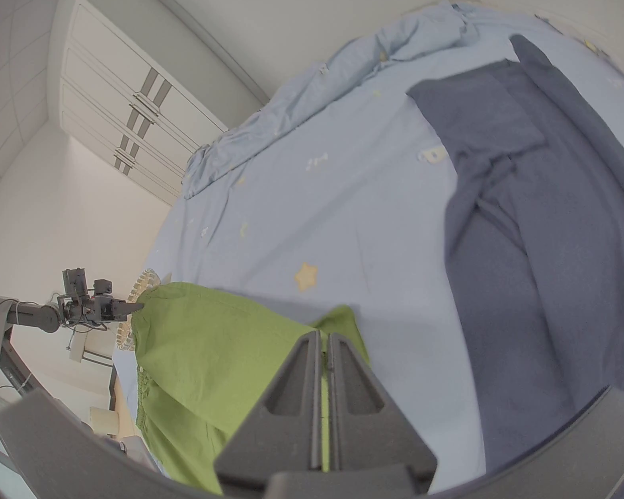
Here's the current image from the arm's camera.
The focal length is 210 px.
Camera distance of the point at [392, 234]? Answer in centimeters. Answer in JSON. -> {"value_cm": 22}
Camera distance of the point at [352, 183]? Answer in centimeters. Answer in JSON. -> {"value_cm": 29}
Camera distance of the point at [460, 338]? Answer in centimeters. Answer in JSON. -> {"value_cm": 14}
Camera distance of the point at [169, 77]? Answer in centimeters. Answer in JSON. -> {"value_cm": 81}
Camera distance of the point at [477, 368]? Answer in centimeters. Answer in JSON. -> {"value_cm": 12}
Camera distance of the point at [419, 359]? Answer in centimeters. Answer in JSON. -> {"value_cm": 15}
